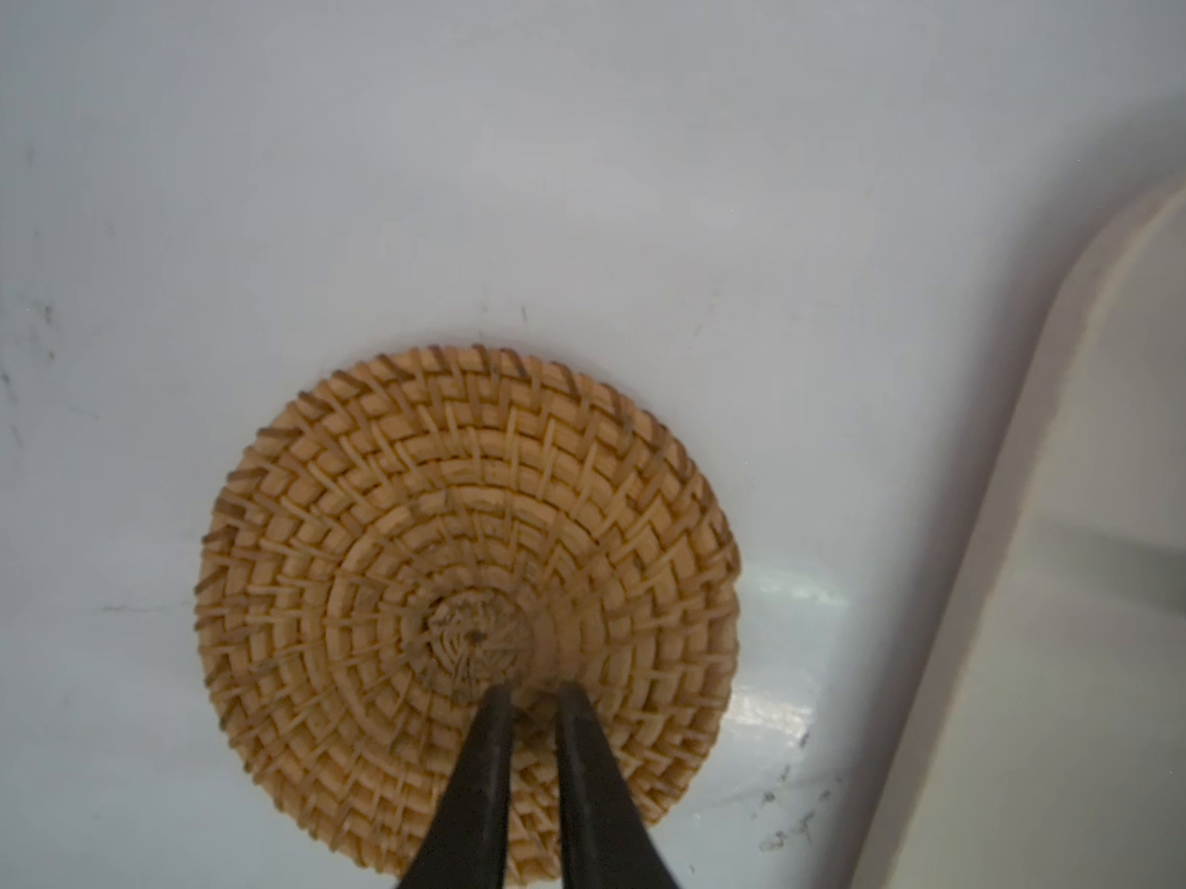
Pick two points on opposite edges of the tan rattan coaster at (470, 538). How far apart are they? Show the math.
True size: about 10.5 cm
Edge pixels: (195, 591), (736, 632)
Size in the image = sqrt((736 - 195)^2 + (632 - 591)^2) = 543 px
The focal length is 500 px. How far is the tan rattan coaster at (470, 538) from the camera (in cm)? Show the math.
Depth = focal length * true size / size in the image = 500 * 10.5 / 543 = 9.7 cm
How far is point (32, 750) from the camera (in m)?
0.110
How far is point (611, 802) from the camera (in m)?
0.065
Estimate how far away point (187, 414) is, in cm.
9.9
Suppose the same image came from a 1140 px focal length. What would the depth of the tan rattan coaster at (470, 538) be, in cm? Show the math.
Depth = focal length * true size / size in the image = 1140 * 10.5 / 543 = 22.0 cm
